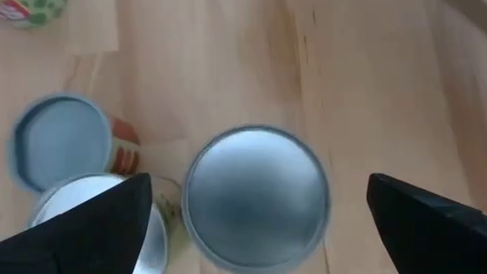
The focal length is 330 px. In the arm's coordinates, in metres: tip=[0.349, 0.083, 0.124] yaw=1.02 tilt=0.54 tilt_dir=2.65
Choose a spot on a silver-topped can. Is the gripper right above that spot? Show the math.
Silver-topped can: at (257, 198)
Where the gripper would land: (260, 185)
Gap right in the image ≈ -0.002 m
Gap up in the image ≈ -0.006 m
Image right, in the arm's axes = (cos(yaw), sin(yaw)) = (cos(1.02), sin(1.02)) = (0.523, 0.852)
Image up, in the arm's axes = (-sin(yaw), cos(yaw)) = (-0.852, 0.523)
Move = gap right · image right + gap up · image up = -0.002 · (0.523, 0.852) + (-0.006) · (-0.852, 0.523) = (0.004, -0.005) m
New position = tip + move = (0.349, 0.083) + (0.004, -0.005) = (0.353, 0.078) m
Distance to move = √(0.004² + (-0.005)²) = 0.006 m
Lined up (within 0.02 m)? 0.006 < 0.02, so yes
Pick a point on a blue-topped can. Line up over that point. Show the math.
Blue-topped can: at (61, 143)
Where the gripper would land: (260, 185)
Gap right in the image ≈ -0.124 m
Gap up in the image ≈ 0.026 m
Image right, in the arm's axes = (cos(yaw), sin(yaw)) = (cos(1.02), sin(1.02)) = (0.523, 0.852)
Image up, in the arm's axes = (-sin(yaw), cos(yaw)) = (-0.852, 0.523)
Move = gap right · image right + gap up · image up = -0.124 · (0.523, 0.852) + 0.026 · (-0.852, 0.523) = (-0.087, -0.092) m
New position = tip + move = (0.349, 0.083) + (-0.087, -0.092) = (0.262, -0.009) m
Distance to move = √((-0.087)² + (-0.092)²) = 0.127 m
Already lined up (within 0.02 m)? 0.127 ≥ 0.02, so no
